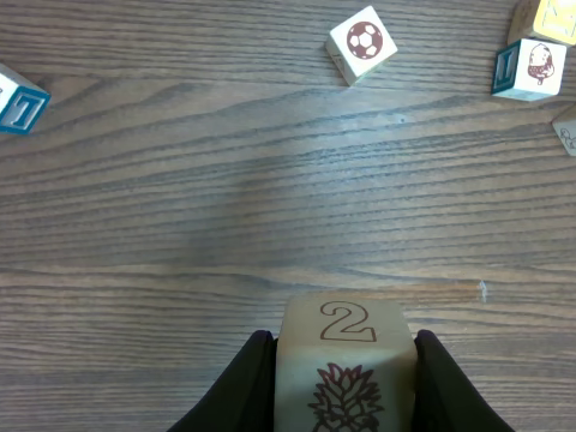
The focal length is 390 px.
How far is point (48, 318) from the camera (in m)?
0.25
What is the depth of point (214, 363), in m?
0.27
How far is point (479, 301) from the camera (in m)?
0.29
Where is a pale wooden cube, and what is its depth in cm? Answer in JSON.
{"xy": [347, 354], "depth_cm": 8.0}
